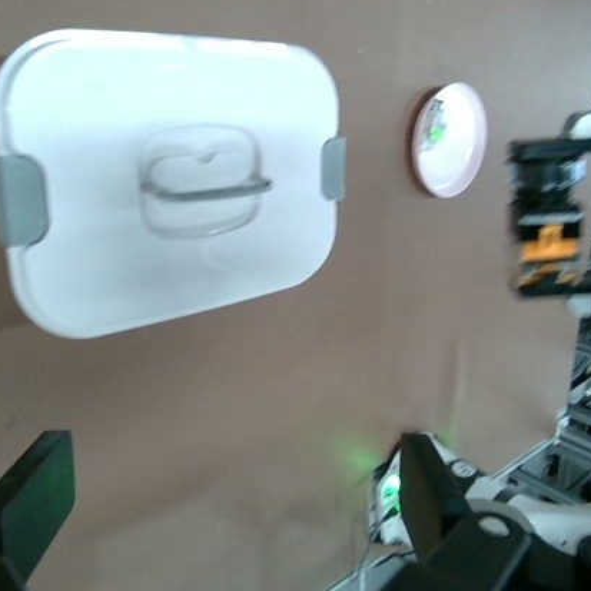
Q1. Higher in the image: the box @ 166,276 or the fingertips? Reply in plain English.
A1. In the image, the box @ 166,276 appears higher than the fingertips.

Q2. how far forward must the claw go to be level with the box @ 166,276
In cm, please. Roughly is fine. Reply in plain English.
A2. For the fingertips to be even with the box @ 166,276, the arm must advance 32 cm.

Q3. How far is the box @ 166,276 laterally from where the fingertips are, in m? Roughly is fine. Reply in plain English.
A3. The left/right gap between the gripper fingers and the box @ 166,276 measures 0.08 m to the left.

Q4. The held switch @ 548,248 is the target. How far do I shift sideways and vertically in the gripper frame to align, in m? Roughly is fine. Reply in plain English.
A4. To center the held switch @ 548,248 on the tool axis, the gripper moves 0.19 m to the right and 0.05 m up.

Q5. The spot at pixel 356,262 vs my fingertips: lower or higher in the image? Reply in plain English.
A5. In the image, the spot at pixel 356,262 appears higher than the fingertips.

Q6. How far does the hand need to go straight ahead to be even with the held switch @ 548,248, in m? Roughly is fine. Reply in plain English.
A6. Counting only the direction the gripper points, the held switch @ 548,248 is ahead of the jaw tips by 0.20 m.

